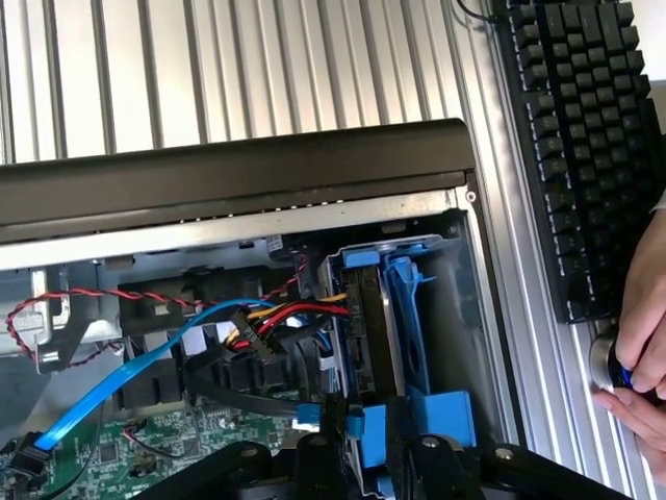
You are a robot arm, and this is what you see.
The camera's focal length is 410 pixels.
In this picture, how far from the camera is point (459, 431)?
19.0 cm
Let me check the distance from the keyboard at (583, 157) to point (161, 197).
34.0 cm
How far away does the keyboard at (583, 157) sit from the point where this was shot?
34.7 cm
